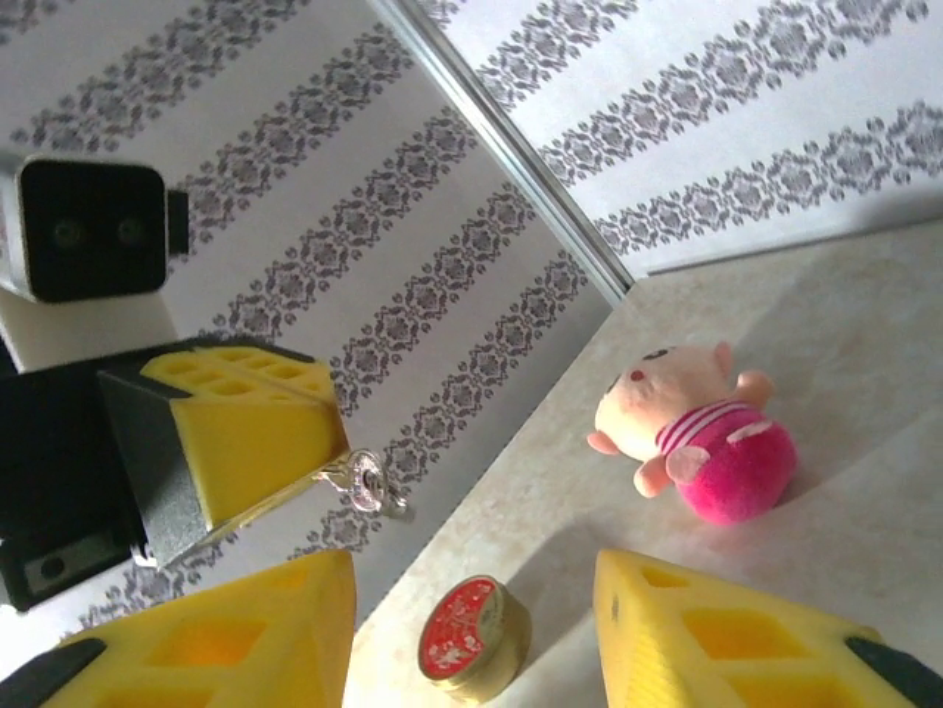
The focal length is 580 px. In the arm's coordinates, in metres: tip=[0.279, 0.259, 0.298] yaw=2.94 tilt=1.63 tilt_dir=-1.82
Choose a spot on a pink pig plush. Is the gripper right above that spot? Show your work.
Pink pig plush: at (693, 443)
Spot straight below the gripper: below the picture
Gap right in the picture ≈ 0.029 m
Gap up in the picture ≈ 0.294 m
Picture right, in the arm's axes = (cos(yaw), sin(yaw)) = (cos(2.94), sin(2.94)) = (-0.980, 0.200)
Picture up, in the arm's axes = (-sin(yaw), cos(yaw)) = (-0.200, -0.980)
Move = gap right × picture right + gap up × picture up = 0.029 × (-0.980, 0.200) + 0.294 × (-0.200, -0.980) = (-0.087, -0.282) m
Goal = tip + move = (0.279, 0.259) + (-0.087, -0.282) = (0.192, -0.023) m
Length of the move = √((-0.087)² + (-0.282)²) = 0.295 m
Lined up (within 0.02 m)? 0.295 ≥ 0.02, so no
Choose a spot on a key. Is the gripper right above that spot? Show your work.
Key: at (361, 483)
Spot straight below the gripper: below the picture
Gap right in the picture ≈ -0.037 m
Gap up in the picture ≈ 0.059 m
Picture right, in the arm's axes = (cos(yaw), sin(yaw)) = (cos(2.94), sin(2.94)) = (-0.980, 0.200)
Picture up, in the arm's axes = (-sin(yaw), cos(yaw)) = (-0.200, -0.980)
Move = gap right × picture right + gap up × picture up = -0.037 × (-0.980, 0.200) + 0.059 × (-0.200, -0.980) = (0.024, -0.065) m
Goal = tip + move = (0.279, 0.259) + (0.024, -0.065) = (0.303, 0.194) m
Length of the move = √(0.024² + (-0.065)²) = 0.069 m
Lined up (within 0.02 m)? 0.069 ≥ 0.02, so no
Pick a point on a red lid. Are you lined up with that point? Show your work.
Red lid: at (472, 637)
Spot straight below the gripper: below the picture
Gap right in the picture ≈ -0.209 m
Gap up in the picture ≈ 0.288 m
Picture right, in the arm's axes = (cos(yaw), sin(yaw)) = (cos(2.94), sin(2.94)) = (-0.980, 0.200)
Picture up, in the arm's axes = (-sin(yaw), cos(yaw)) = (-0.200, -0.980)
Move = gap right × picture right + gap up × picture up = -0.209 × (-0.980, 0.200) + 0.288 × (-0.200, -0.980) = (0.147, -0.324) m
Goal = tip + move = (0.279, 0.259) + (0.147, -0.324) = (0.426, -0.065) m
Length of the move = √(0.147² + (-0.324)²) = 0.356 m
Lined up (within 0.02 m)? 0.356 ≥ 0.02, so no
